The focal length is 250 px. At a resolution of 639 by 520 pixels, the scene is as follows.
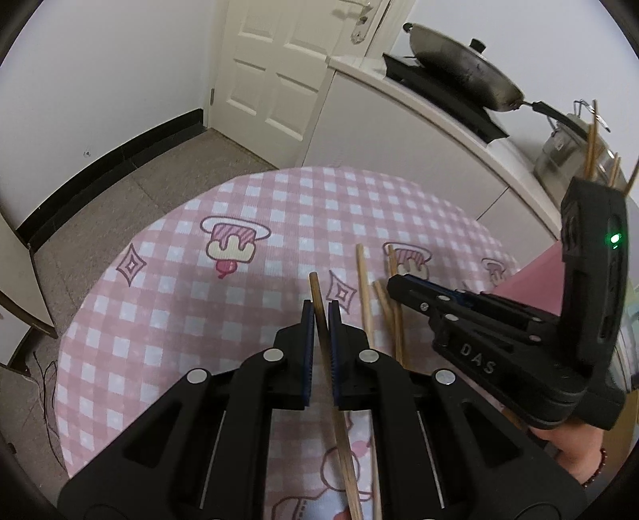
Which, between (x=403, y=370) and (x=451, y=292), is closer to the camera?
(x=403, y=370)

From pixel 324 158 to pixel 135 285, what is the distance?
1.493ft

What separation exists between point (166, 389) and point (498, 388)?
0.163m

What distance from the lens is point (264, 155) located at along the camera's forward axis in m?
1.259

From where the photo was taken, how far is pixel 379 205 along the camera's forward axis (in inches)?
9.51

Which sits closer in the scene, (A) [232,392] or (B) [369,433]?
(A) [232,392]

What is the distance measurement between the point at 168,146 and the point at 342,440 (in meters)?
1.549

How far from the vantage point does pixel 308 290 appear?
6.71 inches

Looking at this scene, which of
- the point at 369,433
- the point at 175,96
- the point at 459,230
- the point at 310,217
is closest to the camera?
the point at 369,433

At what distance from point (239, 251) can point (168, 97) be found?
142.1 centimetres

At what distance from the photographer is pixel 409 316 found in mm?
183

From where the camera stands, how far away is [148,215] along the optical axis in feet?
2.939

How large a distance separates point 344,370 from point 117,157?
1.493 metres

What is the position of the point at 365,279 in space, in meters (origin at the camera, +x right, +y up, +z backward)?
(0.035, -0.015, -0.185)

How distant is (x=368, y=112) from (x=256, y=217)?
0.331m

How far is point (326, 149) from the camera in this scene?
0.480 metres

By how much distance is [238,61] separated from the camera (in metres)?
0.898

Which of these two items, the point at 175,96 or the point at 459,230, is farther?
the point at 175,96

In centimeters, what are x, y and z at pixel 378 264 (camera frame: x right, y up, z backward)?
(4.9, -0.3, -20.2)

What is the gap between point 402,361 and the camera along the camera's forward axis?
0.508 feet

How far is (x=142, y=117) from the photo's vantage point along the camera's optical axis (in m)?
0.905

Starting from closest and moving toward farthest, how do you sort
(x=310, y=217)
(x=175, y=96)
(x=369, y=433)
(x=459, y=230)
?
(x=369, y=433) < (x=310, y=217) < (x=459, y=230) < (x=175, y=96)

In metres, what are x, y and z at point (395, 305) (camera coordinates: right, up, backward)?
(0.057, -0.035, -0.180)
